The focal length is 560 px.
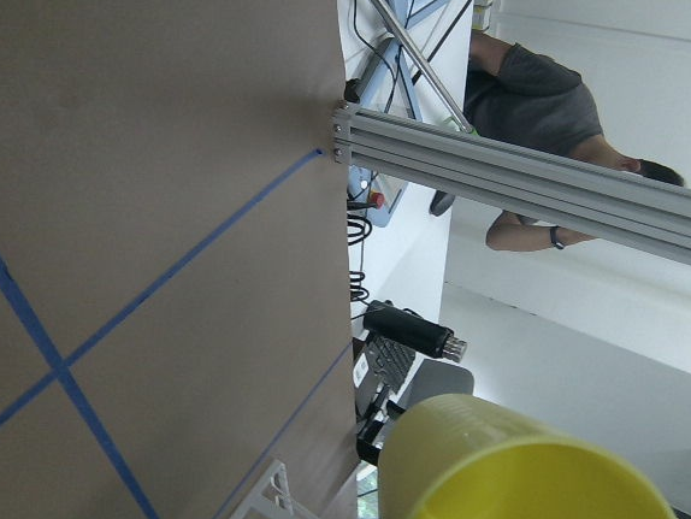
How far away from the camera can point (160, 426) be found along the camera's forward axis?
545 mm

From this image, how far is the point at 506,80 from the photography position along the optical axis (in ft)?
4.99

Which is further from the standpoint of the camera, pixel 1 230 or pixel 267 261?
pixel 267 261

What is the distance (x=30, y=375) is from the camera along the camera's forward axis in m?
0.39

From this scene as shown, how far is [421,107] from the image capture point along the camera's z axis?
111.0cm

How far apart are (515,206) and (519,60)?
106.9cm

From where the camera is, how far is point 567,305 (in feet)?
7.89

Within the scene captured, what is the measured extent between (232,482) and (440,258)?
102.7cm

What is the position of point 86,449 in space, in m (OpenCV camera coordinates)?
(-0.216, 0.158, 0.467)

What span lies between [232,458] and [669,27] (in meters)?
2.23

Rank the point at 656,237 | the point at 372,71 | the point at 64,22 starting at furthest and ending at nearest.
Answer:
the point at 372,71, the point at 656,237, the point at 64,22

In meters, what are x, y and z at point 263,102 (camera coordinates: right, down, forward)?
(-0.076, -0.144, 0.515)

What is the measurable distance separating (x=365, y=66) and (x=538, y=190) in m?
0.42

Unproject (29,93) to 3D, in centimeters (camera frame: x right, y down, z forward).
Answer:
(-18.5, -9.7, 32.7)

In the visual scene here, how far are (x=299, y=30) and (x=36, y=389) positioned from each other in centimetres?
37.8

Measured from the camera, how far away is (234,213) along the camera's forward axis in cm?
53.5

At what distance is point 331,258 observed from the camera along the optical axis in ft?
2.46

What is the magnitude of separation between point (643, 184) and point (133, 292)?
0.45 m

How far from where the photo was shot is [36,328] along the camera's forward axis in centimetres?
38.5

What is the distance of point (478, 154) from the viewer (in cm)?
55.4

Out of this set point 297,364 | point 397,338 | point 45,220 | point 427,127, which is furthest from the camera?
point 397,338

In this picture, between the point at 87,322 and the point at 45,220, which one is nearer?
the point at 45,220

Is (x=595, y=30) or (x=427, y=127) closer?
(x=427, y=127)
